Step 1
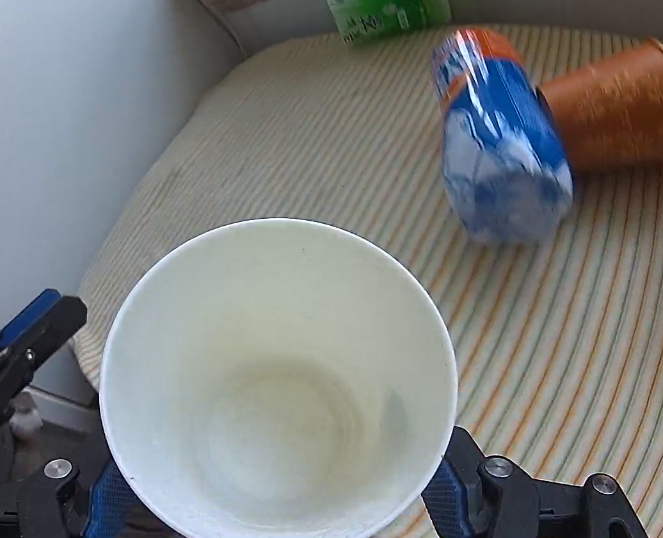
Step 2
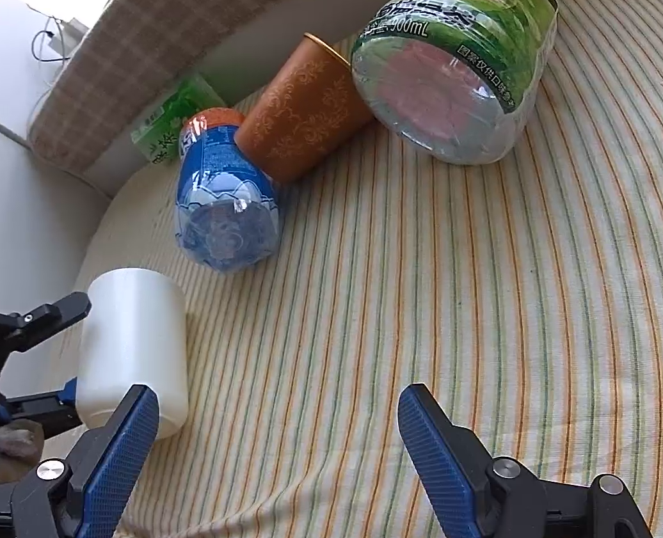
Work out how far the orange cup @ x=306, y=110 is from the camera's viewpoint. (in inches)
8.3 inches
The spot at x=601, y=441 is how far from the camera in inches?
3.9 inches
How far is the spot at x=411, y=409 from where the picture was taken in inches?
4.1 inches
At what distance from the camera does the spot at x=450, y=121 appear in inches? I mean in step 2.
6.3 inches
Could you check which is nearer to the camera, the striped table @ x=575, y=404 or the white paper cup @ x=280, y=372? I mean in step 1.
The white paper cup
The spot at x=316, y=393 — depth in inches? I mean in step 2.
7.0 inches
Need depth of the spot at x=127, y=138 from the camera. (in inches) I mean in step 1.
17.9 inches
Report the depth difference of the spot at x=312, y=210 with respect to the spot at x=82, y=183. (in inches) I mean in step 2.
-14.0 inches
